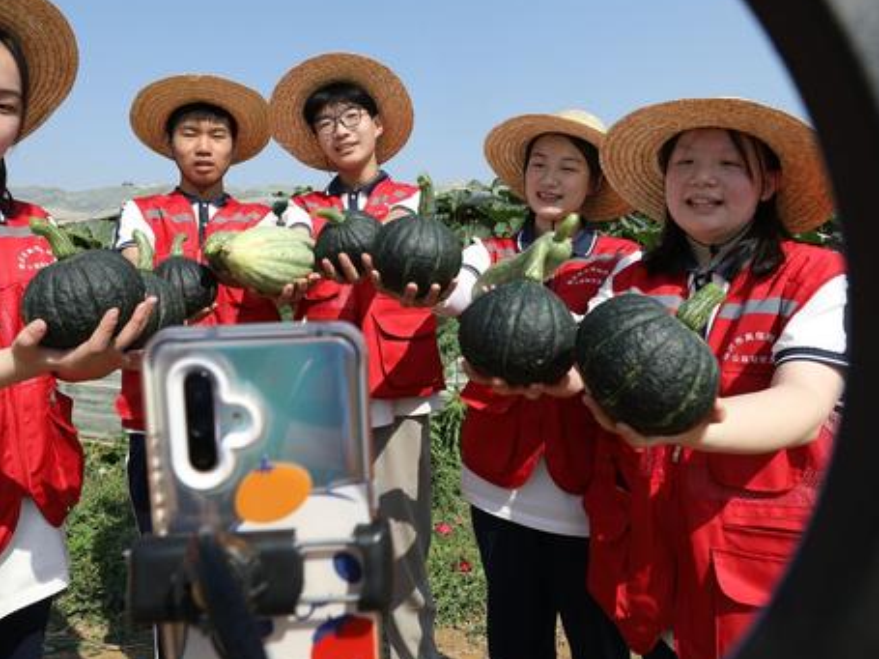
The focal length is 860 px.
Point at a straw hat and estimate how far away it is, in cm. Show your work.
Position in the image: (729, 114)
Endpoints: (605, 140), (825, 171)
Span in the image = sqrt((825 - 605)^2 + (171 - 140)^2) = 222 px
True span ≈ 39.2 cm
Distance = focal length * true span / span in the image = 860 * 39.2 / 222 = 151.9 cm
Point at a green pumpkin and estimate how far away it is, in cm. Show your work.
Position in the image: (646, 366)
Endpoints: (590, 314), (704, 418)
Span in the image = sqrt((704 - 590)^2 + (418 - 314)^2) = 154 px
True span ≈ 21.1 cm
Distance = focal length * true span / span in the image = 860 * 21.1 / 154 = 117.8 cm
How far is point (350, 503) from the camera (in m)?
0.67
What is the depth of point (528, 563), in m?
1.69
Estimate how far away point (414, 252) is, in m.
1.64
